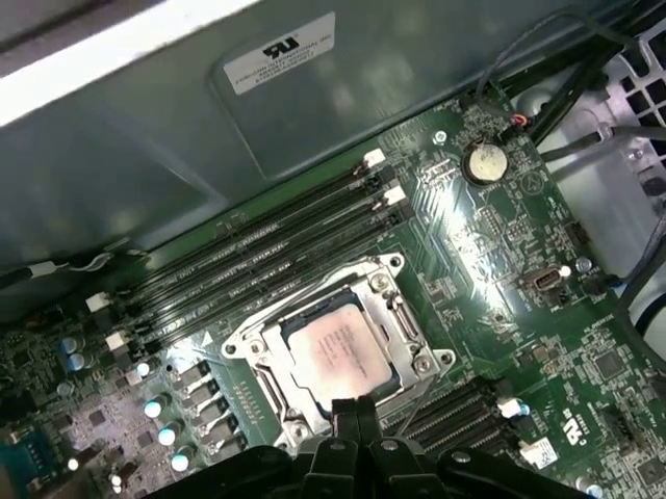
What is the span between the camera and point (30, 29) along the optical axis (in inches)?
2.46

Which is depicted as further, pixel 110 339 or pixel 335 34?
pixel 110 339

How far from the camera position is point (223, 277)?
0.686 ft

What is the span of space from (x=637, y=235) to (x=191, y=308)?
0.810ft

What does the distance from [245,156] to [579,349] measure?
192 millimetres

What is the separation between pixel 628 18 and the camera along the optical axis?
214 mm

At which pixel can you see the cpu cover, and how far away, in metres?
(273, 337), 0.203 metres

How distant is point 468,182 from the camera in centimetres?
21.6

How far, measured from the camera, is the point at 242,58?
97 mm

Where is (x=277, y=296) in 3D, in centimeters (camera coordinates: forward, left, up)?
(21.0, 2.7, -2.2)

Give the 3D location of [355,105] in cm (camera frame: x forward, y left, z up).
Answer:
(16.6, -1.0, 6.0)

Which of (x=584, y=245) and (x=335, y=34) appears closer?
(x=335, y=34)

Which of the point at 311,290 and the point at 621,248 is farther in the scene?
the point at 621,248

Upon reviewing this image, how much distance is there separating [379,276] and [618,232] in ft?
0.468

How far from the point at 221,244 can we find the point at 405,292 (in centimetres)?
9.7

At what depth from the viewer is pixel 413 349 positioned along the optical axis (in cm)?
20.7

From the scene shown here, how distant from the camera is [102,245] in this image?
0.184 meters

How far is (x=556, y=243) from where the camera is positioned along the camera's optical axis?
0.216 m
